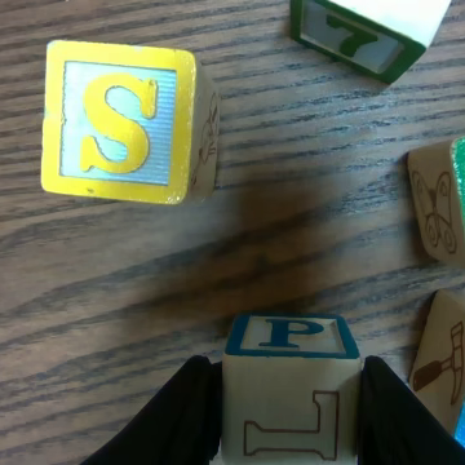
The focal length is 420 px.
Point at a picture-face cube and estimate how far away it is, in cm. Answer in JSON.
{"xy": [132, 107], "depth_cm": 8.1}
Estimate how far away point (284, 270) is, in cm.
11.5
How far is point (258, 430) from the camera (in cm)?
8.7
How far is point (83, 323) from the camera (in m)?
0.119
